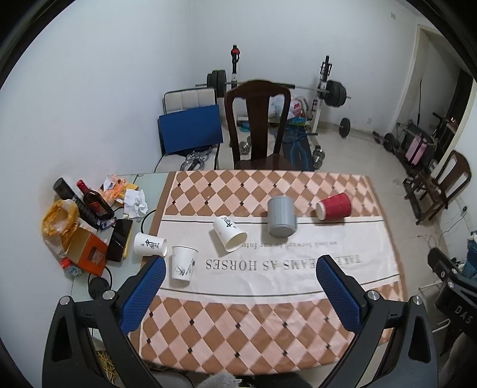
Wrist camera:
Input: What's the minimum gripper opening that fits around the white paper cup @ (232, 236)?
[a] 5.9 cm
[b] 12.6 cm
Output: [a]
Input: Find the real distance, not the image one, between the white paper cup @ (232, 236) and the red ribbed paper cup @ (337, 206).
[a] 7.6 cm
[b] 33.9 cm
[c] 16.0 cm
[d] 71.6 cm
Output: [b]
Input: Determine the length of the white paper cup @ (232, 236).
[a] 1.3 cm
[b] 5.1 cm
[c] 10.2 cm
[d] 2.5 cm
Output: [c]
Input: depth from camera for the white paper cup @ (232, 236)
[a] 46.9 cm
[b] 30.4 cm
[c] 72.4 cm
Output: [a]
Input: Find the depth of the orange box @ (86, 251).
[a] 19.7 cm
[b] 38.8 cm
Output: [b]
